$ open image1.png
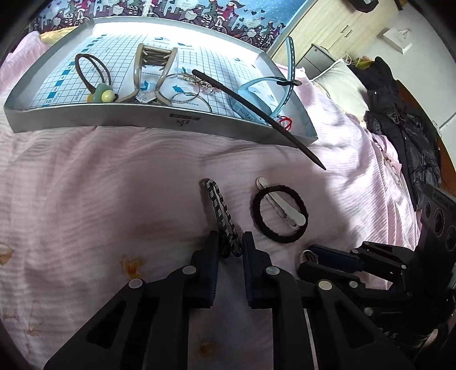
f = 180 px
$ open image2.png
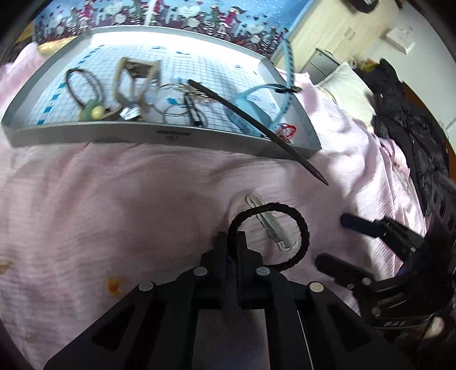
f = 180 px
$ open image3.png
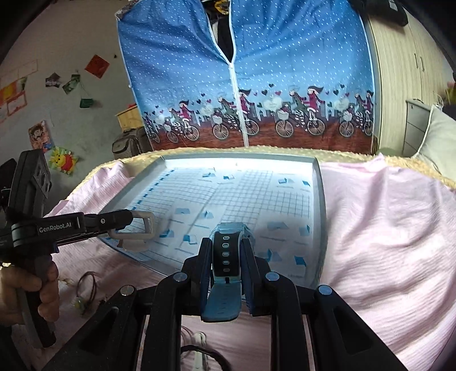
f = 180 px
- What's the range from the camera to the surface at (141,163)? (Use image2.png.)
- 4.4 inches
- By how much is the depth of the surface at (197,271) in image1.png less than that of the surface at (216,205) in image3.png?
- 7.7 inches
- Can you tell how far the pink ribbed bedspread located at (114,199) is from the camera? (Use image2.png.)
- 3.7 inches
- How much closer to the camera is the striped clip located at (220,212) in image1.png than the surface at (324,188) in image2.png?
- 2.6 inches
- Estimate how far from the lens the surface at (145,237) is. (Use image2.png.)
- 3.7 inches
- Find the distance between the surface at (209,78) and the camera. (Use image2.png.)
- 7.9 inches
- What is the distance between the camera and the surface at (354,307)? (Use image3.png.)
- 4.1 inches
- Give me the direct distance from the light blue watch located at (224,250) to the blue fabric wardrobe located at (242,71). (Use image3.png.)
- 35.6 inches
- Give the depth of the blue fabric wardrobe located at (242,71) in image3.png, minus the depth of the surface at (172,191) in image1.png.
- 23.7 inches
